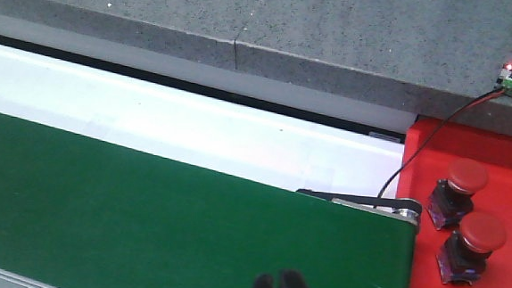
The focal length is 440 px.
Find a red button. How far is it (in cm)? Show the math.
Pixel: (483, 233)
Edge pixels: (473, 212), (492, 250)
Size in the image = sqrt((492 - 473)^2 + (250 - 212)^2) = 42 px
Real size: about 3.5 cm
Distance = focal length * real size / size in the image = 440 * 3.5 / 42 = 36.7 cm
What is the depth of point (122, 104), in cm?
56.4
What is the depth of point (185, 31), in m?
0.503
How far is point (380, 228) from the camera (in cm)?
37.9
